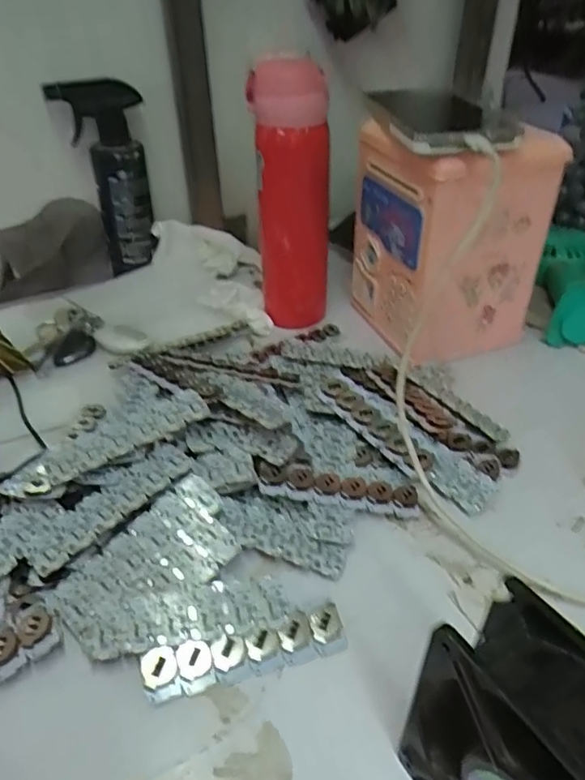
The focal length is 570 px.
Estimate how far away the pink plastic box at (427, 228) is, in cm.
50.3
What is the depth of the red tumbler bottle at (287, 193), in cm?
53.0
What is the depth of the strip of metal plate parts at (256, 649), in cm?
30.5
